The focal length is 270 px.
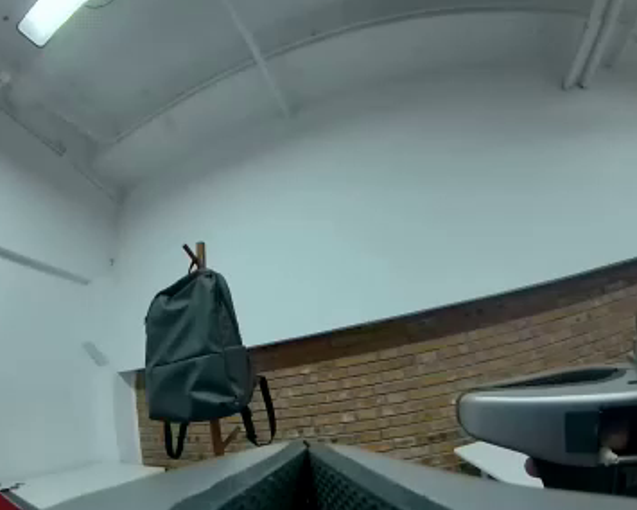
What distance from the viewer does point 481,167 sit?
1.486 meters

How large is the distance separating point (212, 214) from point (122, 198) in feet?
4.041

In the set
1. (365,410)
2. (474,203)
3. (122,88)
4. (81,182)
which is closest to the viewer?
(365,410)

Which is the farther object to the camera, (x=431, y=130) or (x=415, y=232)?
(x=431, y=130)

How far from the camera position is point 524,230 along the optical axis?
4.217 feet

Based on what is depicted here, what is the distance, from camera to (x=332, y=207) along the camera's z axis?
161.8cm

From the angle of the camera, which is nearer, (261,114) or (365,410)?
(365,410)

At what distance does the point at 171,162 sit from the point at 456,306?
242.3 cm

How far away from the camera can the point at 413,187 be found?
1.539 meters

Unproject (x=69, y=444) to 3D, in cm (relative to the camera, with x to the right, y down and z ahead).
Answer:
(-162.0, 113.2, 106.2)

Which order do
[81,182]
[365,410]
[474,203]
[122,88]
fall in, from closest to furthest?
[365,410], [474,203], [122,88], [81,182]

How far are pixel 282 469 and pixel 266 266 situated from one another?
153.4 cm

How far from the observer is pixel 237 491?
61mm

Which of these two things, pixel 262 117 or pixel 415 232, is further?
pixel 262 117

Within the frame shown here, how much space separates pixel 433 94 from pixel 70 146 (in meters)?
2.765

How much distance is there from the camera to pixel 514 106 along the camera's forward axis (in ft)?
5.262

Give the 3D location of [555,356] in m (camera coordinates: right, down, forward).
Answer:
(1.259, 0.466, 1.112)

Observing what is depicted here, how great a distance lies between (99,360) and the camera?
157.2 centimetres

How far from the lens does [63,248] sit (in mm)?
1569

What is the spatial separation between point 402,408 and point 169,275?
1.728 meters

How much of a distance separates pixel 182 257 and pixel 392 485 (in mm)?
2001

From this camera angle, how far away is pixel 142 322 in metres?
1.697

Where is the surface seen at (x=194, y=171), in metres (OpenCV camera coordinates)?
(-0.982, -0.703, 2.094)
